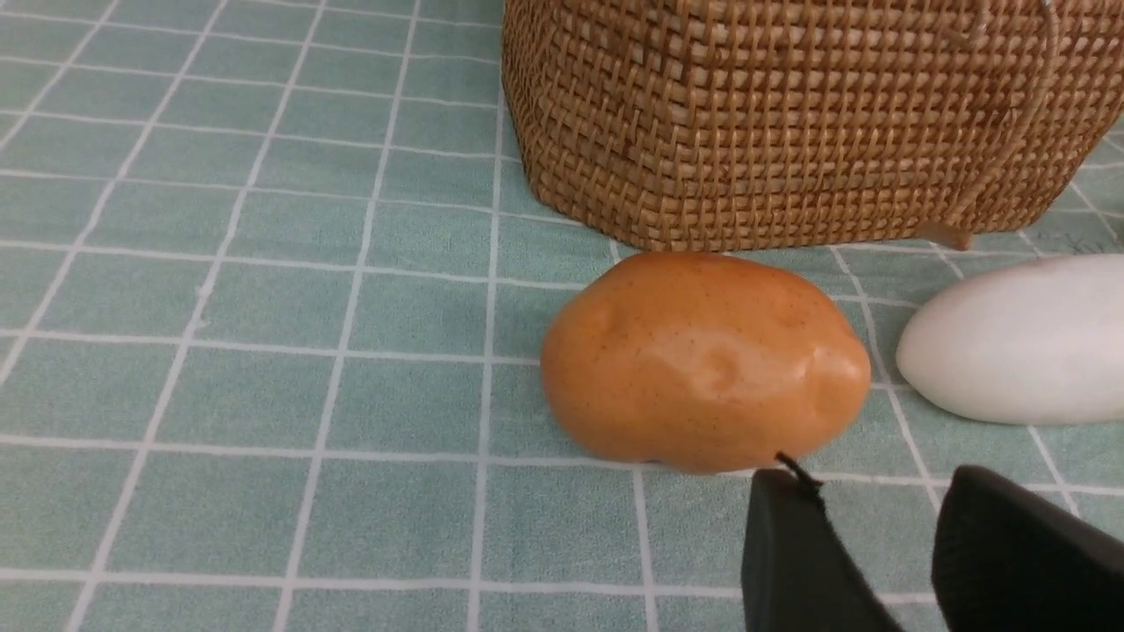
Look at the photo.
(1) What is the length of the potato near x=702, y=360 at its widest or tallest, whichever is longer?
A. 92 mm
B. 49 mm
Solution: A.
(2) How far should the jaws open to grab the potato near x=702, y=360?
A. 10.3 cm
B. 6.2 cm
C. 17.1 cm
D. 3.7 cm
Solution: B.
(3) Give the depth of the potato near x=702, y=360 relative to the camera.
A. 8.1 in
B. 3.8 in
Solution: A.
